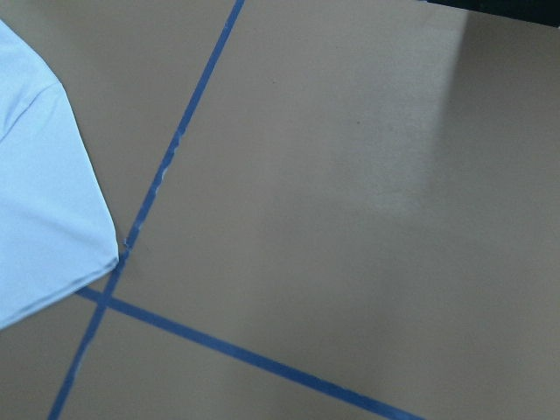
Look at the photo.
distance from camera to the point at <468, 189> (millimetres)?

374 millimetres

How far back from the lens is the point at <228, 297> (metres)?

0.370 metres

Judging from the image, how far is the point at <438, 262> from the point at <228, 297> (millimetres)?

191 millimetres

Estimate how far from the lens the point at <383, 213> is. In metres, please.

0.377 metres

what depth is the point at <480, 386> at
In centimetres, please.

32.6 centimetres

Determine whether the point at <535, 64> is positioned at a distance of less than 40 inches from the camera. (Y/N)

Y

